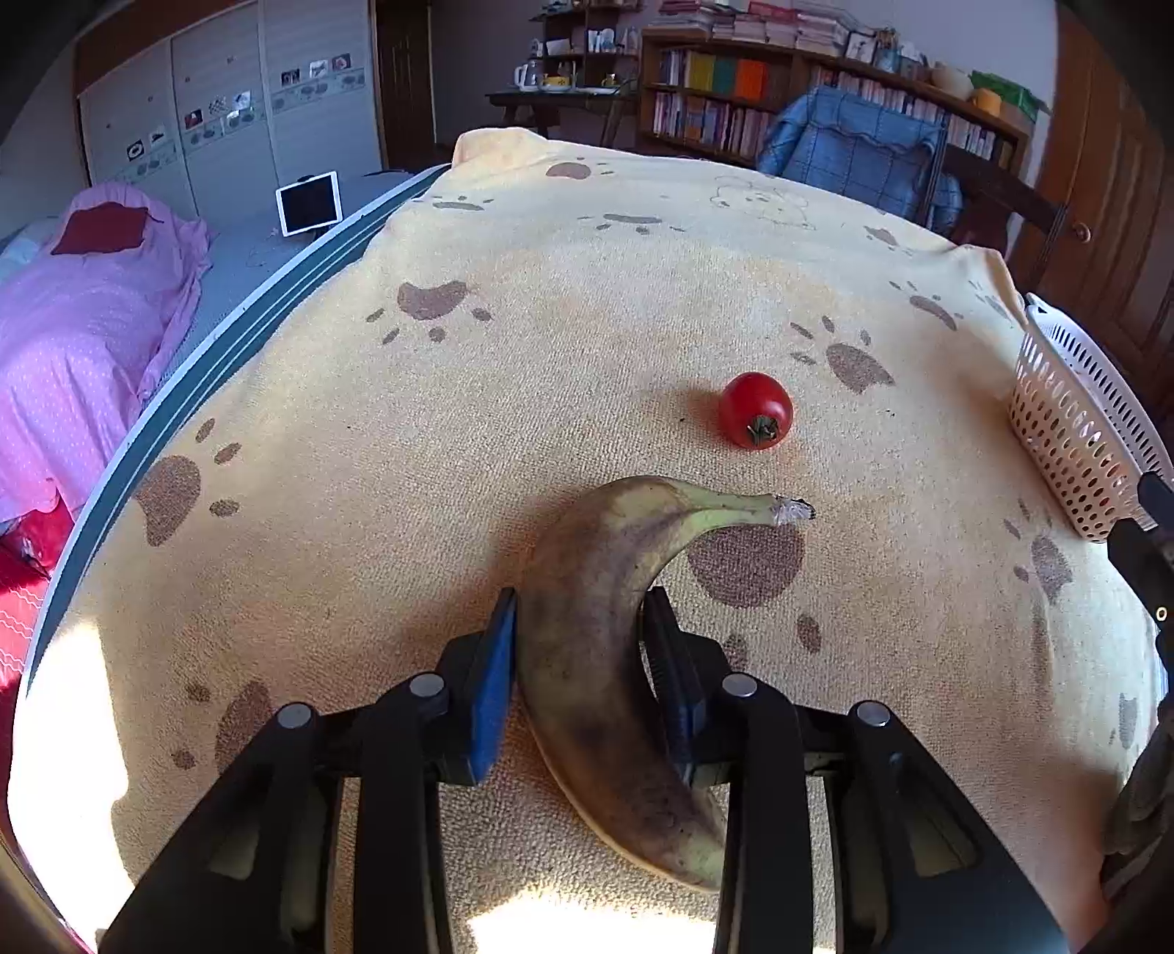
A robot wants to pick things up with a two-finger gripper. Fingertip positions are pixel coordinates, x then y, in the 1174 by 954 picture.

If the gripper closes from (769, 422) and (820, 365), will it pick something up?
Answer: No

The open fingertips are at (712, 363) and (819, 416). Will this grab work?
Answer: No

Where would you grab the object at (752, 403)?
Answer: [[689, 398], [808, 456]]

